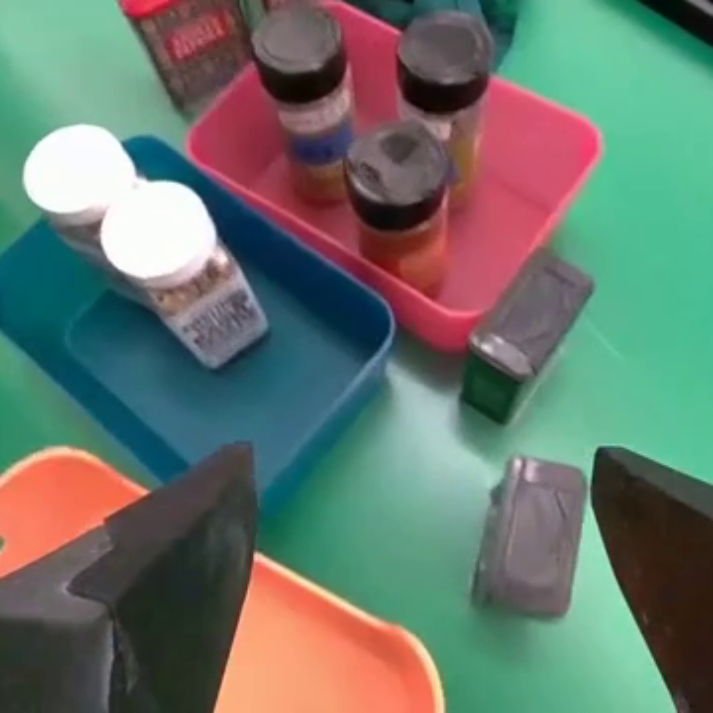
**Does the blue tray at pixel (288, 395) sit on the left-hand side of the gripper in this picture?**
Yep.

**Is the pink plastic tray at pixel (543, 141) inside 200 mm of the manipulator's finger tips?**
Nope.

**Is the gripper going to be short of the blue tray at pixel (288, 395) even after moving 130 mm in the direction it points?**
Yep.

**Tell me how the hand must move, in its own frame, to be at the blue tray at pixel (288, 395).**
Left by 54 mm / down by 85 mm / forward by 225 mm.

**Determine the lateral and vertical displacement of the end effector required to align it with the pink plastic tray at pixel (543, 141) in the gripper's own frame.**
Right by 82 mm / up by 45 mm.

